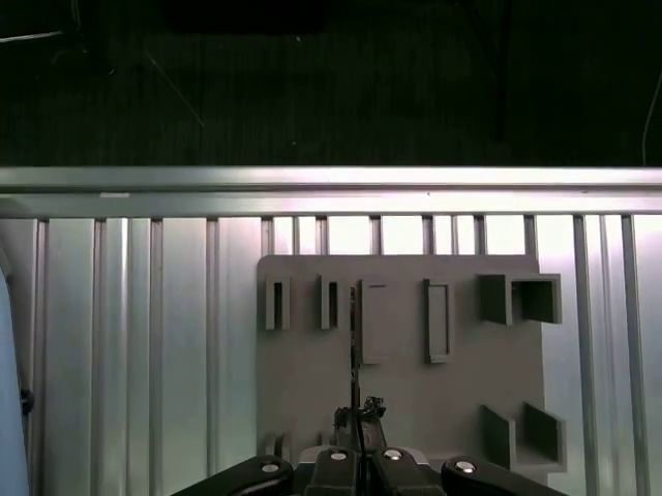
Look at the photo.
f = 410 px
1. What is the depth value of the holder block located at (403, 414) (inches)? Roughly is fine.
That's 11 in.
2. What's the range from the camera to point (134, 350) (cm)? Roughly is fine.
I'd estimate 29 cm.
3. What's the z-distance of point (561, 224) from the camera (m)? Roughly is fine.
Estimated at 0.31 m.
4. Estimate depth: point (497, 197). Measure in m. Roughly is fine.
0.31 m, roughly.
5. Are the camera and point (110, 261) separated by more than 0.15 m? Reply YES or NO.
YES.
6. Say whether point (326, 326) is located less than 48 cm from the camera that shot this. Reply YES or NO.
YES.
